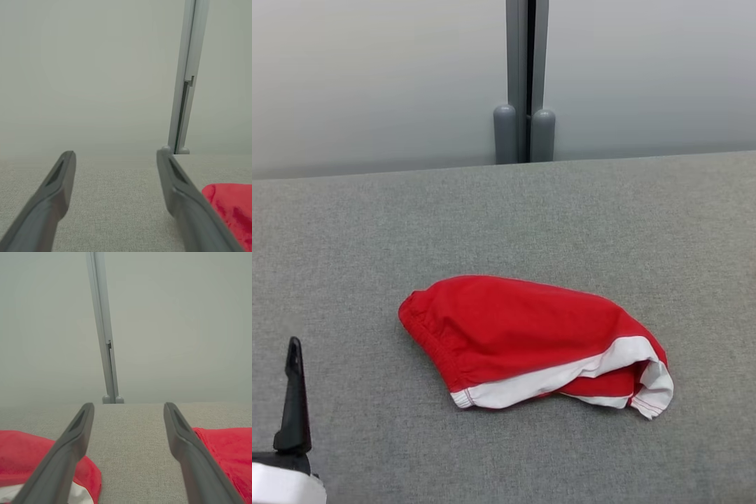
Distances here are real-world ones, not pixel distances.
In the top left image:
| point (181, 90) distance from point (128, 196) | 51.3 cm |
| dist point (244, 57) to point (201, 227) | 76.1 cm |
| closest between point (223, 88) and point (201, 227) | point (201, 227) |
| Distance (point (20, 59), point (191, 60)) | 55.6 cm |
| lens-to-point (181, 90) distance | 73.4 cm |
| point (244, 57) depth estimate | 68.4 cm |
